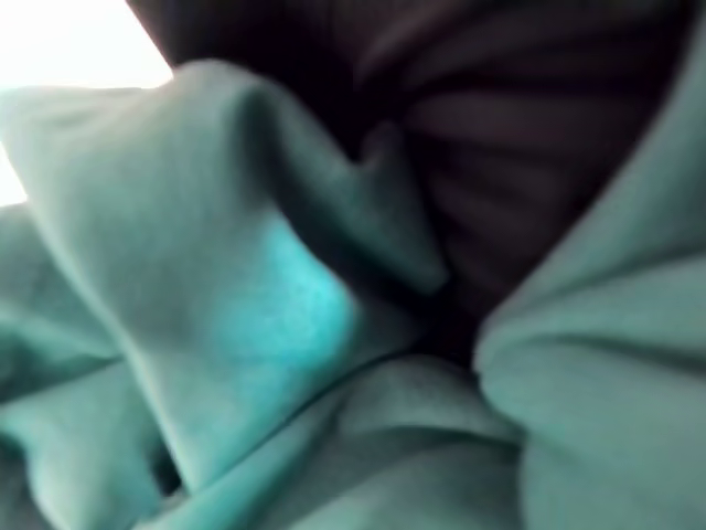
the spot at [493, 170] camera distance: 63 mm.
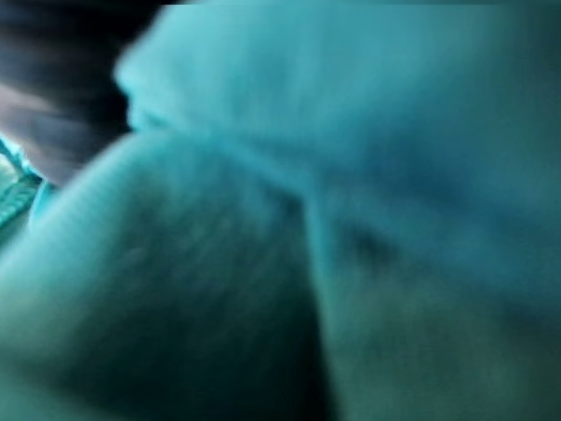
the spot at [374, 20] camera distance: 81 mm.
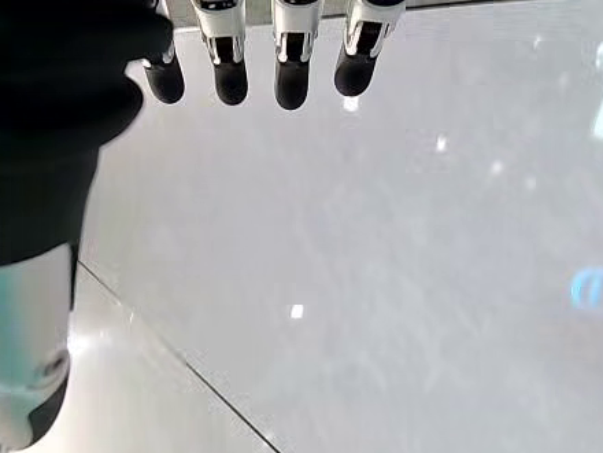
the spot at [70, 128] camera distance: 47 mm.
